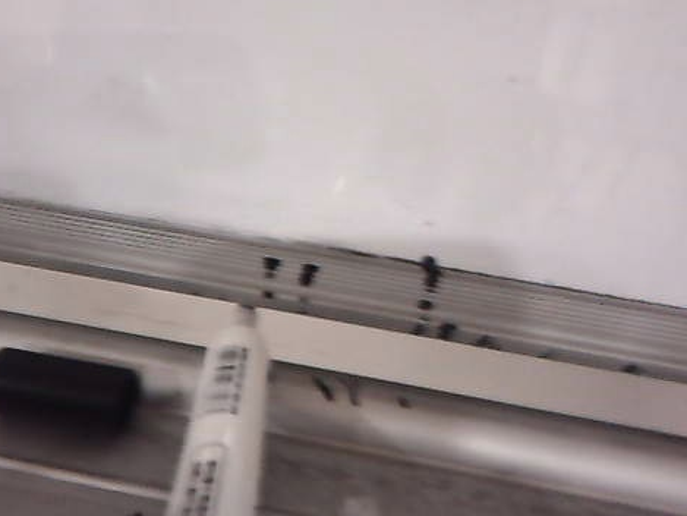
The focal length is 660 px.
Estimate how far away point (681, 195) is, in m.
0.137
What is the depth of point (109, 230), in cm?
16.3
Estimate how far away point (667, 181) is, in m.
0.136
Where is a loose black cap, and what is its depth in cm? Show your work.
Location: (60, 384)
Edge pixels: (55, 419), (65, 357)
Span in the image = √((65 - 55)² + (419 - 357)²) = 63 px
Physical span ≈ 1.4 cm
Depth = focal length × physical span / span in the image = 660 × 1.4 / 63 = 14.7 cm
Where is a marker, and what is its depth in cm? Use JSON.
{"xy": [213, 494], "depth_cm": 9.8}
